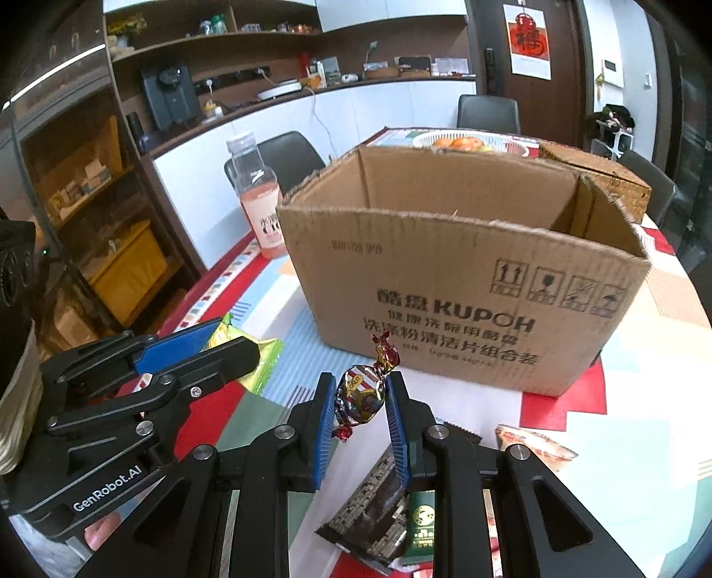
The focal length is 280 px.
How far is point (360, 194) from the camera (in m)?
0.274
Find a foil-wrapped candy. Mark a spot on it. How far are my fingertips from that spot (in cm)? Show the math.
Where the fingertips would meet: pixel (362, 382), depth ≈ 12.9 cm
Foil-wrapped candy: pixel (362, 395), depth ≈ 10.2 cm
Forward = object depth - fingertip depth = 10.2 - 12.9 = -2.7 cm
Right of the fingertips ≈ 0.0 cm
Down from the fingertips ≈ -0.2 cm
Total distance = sqrt(forward^2 + right^2 + down^2) = sqrt((-2.7)^2 + 0.0^2 + (-0.2)^2) = 2.7 cm
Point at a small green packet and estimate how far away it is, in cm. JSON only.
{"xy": [421, 524], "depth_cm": 13.0}
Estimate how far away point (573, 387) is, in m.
0.188
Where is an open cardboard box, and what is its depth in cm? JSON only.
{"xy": [467, 284], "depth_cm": 14.2}
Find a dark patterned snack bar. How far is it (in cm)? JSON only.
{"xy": [374, 511], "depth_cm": 14.8}
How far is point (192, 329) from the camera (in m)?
0.123
